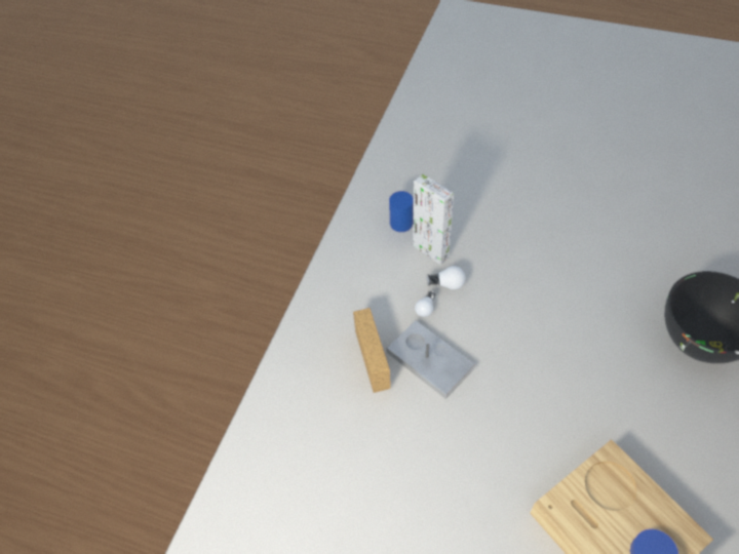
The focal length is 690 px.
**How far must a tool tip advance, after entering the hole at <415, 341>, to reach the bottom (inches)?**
0.4 inches

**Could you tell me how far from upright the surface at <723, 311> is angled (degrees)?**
32 degrees

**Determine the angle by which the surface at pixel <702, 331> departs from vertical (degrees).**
90 degrees

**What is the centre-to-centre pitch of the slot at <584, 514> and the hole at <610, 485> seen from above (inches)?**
1.8 inches

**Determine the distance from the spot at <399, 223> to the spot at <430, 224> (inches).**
3.3 inches

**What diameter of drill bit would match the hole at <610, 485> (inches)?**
2.2 inches

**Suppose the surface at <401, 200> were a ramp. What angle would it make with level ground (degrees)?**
0 degrees

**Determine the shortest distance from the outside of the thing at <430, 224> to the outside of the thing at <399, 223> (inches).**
1.0 inches

